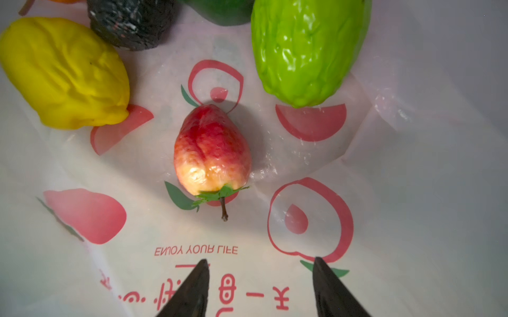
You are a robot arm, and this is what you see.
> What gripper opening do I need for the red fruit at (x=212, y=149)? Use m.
approximately 0.055 meters
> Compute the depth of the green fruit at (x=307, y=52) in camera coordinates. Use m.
approximately 0.095 meters
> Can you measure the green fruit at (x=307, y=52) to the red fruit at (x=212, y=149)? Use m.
approximately 0.081 meters
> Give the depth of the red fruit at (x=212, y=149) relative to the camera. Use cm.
approximately 12.7 centimeters
